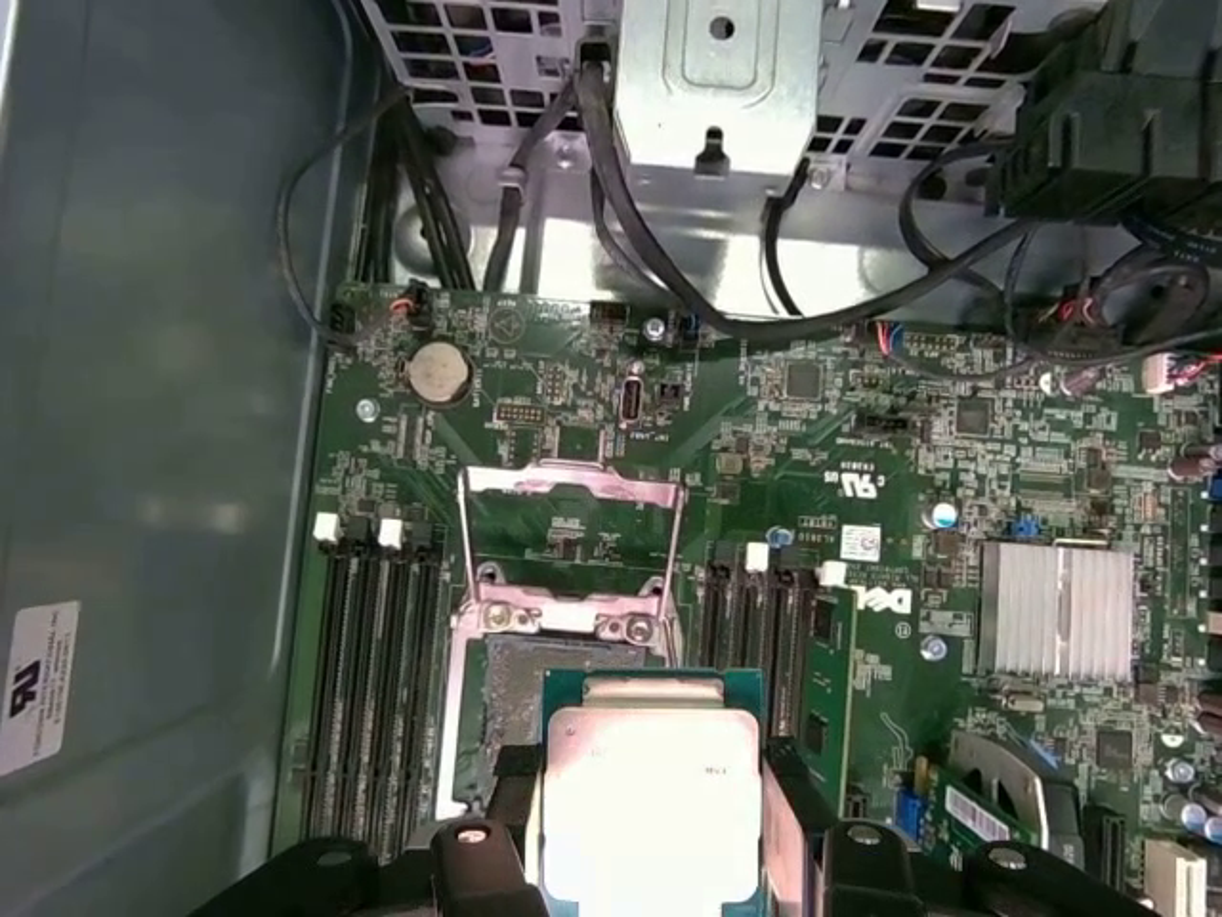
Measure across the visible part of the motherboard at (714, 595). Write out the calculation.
Real size ≈ 30.1 cm
Endpoints: (302, 565), (1208, 633)
Size in the image = sqrt((1208 - 302)^2 + (633 - 565)^2) = 909 px
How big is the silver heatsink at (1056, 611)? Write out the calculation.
Real size ≈ 4.6 cm
Endpoints: (983, 608), (1133, 616)
Size in the image = sqrt((1133 - 983)^2 + (616 - 608)^2) = 150 px
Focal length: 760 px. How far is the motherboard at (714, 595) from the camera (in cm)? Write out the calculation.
Depth = focal length * real size / size in the image = 760 * 30.1 / 909 = 25.2 cm
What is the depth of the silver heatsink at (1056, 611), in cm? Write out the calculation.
Depth = focal length * real size / size in the image = 760 * 4.6 / 150 = 23.3 cm
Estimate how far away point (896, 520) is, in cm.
25.2
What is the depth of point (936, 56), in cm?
21.1
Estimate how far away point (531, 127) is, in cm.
26.9
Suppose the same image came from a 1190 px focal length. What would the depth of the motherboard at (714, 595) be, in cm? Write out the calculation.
Depth = focal length * real size / size in the image = 1190 * 30.1 / 909 = 39.4 cm
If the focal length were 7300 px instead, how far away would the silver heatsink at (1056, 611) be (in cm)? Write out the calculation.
Depth = focal length * real size / size in the image = 7300 * 4.6 / 150 = 223.9 cm
